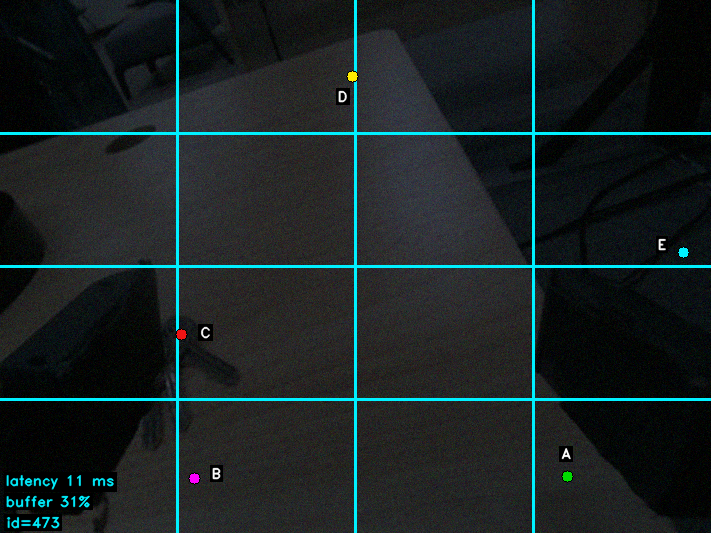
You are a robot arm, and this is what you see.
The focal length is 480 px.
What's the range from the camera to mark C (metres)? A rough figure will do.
0.19
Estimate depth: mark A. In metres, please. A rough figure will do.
0.12
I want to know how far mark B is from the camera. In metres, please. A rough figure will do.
0.15
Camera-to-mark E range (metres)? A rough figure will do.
1.01
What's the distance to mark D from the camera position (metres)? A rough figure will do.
0.38
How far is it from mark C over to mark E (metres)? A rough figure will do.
1.09
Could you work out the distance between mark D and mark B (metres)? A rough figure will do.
0.32
